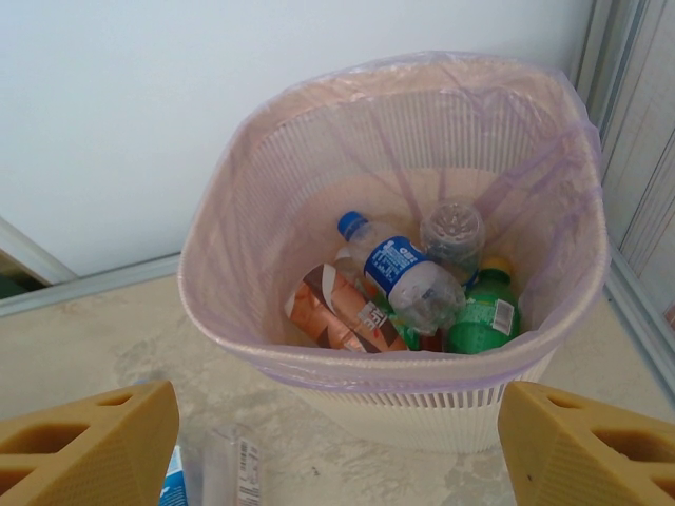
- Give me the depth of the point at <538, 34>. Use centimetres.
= 53.2
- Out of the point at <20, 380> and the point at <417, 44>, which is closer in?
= point at <417, 44>
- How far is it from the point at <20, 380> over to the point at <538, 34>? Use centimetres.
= 89.5
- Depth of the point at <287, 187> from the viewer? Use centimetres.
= 38.6
